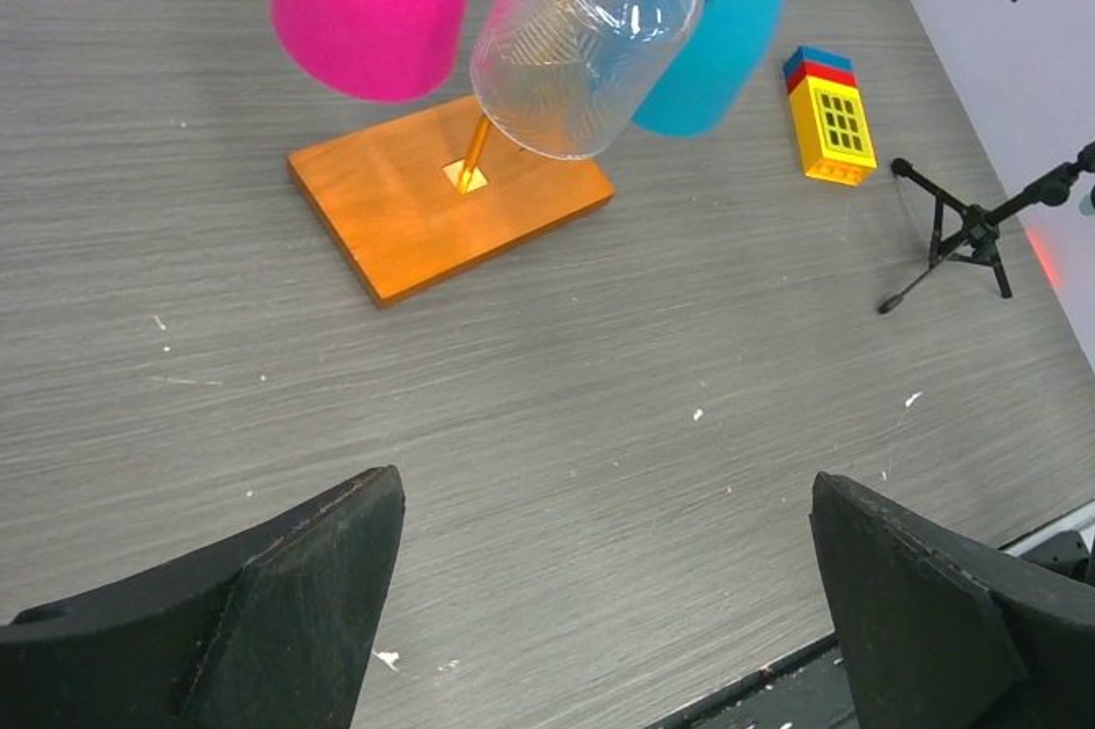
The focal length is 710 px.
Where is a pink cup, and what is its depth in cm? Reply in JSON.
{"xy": [374, 48], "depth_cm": 29.3}
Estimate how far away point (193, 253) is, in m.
0.445
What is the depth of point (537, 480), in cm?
48.7
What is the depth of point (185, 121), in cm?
47.0
